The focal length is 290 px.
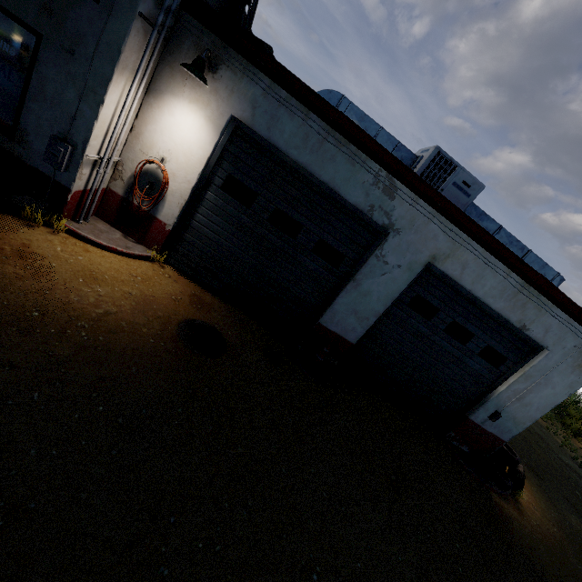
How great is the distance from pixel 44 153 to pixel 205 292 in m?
3.47

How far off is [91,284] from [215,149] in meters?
3.14

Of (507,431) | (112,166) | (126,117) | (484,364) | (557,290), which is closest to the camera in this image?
(126,117)

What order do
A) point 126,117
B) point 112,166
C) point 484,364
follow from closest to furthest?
point 126,117 → point 112,166 → point 484,364

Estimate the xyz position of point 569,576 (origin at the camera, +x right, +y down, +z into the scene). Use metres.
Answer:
(5.92, 6.06, 6.18)

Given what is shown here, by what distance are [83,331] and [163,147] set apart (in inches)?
138

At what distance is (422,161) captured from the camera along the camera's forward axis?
6145 mm

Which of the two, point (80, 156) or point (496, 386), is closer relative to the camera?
point (80, 156)

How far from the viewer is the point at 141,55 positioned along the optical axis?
440 cm

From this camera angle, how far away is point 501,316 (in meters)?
6.36

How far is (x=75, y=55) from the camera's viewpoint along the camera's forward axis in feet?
13.4

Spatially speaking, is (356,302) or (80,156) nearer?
(80,156)

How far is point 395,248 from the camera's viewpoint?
579 cm

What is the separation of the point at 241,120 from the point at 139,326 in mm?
3840

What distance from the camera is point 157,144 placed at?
5262 millimetres

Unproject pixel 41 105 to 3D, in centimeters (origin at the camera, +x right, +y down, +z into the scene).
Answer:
(-370, -274, 432)

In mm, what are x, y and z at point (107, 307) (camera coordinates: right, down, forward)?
(-2679, 246, 4254)

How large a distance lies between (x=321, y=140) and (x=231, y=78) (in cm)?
179

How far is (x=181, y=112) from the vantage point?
5.07 m

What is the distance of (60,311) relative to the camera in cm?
375

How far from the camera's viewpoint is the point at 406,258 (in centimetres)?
585

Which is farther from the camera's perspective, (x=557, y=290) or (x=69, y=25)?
(x=557, y=290)

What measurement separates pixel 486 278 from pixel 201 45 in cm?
671
